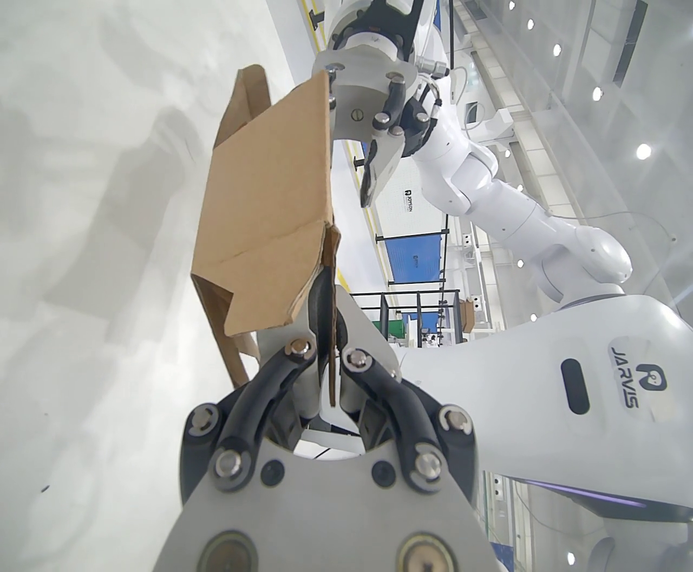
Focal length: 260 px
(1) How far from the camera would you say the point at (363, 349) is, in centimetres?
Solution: about 9.8 centimetres
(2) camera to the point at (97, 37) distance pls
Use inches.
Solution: about 6.4 inches
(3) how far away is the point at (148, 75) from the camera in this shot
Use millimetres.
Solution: about 203 millimetres
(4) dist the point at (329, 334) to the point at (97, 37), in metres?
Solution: about 0.267 metres
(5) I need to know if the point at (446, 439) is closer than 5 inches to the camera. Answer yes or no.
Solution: yes
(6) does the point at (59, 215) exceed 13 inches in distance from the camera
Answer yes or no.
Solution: no
